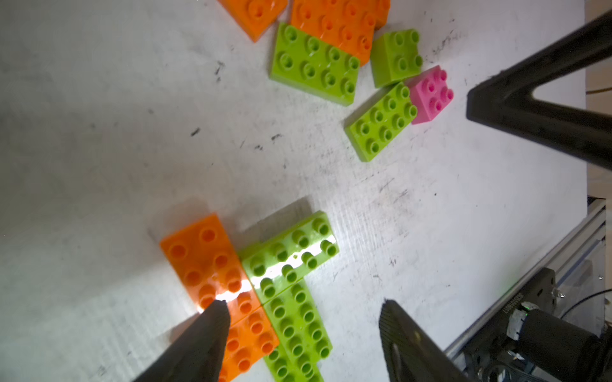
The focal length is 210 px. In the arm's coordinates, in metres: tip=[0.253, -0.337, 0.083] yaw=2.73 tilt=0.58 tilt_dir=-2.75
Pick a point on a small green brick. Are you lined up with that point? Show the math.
Small green brick: at (292, 312)
Spot straight below the gripper: (274, 269)
Offset right in the picture ≈ 0.013 m
Offset up in the picture ≈ -0.032 m
Picture right, in the arm's axes = (cos(yaw), sin(yaw)) = (cos(2.73), sin(2.73)) = (-0.916, 0.400)
Picture up, in the arm's axes = (-sin(yaw), cos(yaw)) = (-0.400, -0.916)
Move = offset right * picture right + offset up * picture up = 0.013 * (-0.916, 0.400) + (-0.032) * (-0.400, -0.916) = (0.001, 0.035) m
Target = tip + move = (0.253, -0.337) + (0.001, 0.035) = (0.254, -0.302) m
Length of the move = sqrt(0.001^2 + 0.035^2) = 0.035 m
Lined up (within 0.02 m)? 0.035 >= 0.02, so no
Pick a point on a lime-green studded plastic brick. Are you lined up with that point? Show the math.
Lime-green studded plastic brick: at (311, 65)
Spot straight below the gripper: (274, 269)
Offset right in the picture ≈ 0.026 m
Offset up in the picture ≈ 0.123 m
Picture right, in the arm's axes = (cos(yaw), sin(yaw)) = (cos(2.73), sin(2.73)) = (-0.916, 0.400)
Picture up, in the arm's axes = (-sin(yaw), cos(yaw)) = (-0.400, -0.916)
Move = offset right * picture right + offset up * picture up = 0.026 * (-0.916, 0.400) + 0.123 * (-0.400, -0.916) = (-0.073, -0.102) m
Target = tip + move = (0.253, -0.337) + (-0.073, -0.102) = (0.180, -0.439) m
Length of the move = sqrt((-0.073)^2 + (-0.102)^2) = 0.125 m
Lined up (within 0.02 m)? 0.125 >= 0.02, so no
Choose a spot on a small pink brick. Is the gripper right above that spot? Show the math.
Small pink brick: at (432, 94)
Spot straight below the gripper: (274, 269)
Offset right in the picture ≈ 0.132 m
Offset up in the picture ≈ 0.118 m
Picture right, in the arm's axes = (cos(yaw), sin(yaw)) = (cos(2.73), sin(2.73)) = (-0.916, 0.400)
Picture up, in the arm's axes = (-sin(yaw), cos(yaw)) = (-0.400, -0.916)
Move = offset right * picture right + offset up * picture up = 0.132 * (-0.916, 0.400) + 0.118 * (-0.400, -0.916) = (-0.168, -0.055) m
Target = tip + move = (0.253, -0.337) + (-0.168, -0.055) = (0.085, -0.392) m
Length of the move = sqrt((-0.168)^2 + (-0.055)^2) = 0.177 m
Lined up (within 0.02 m)? 0.177 >= 0.02, so no
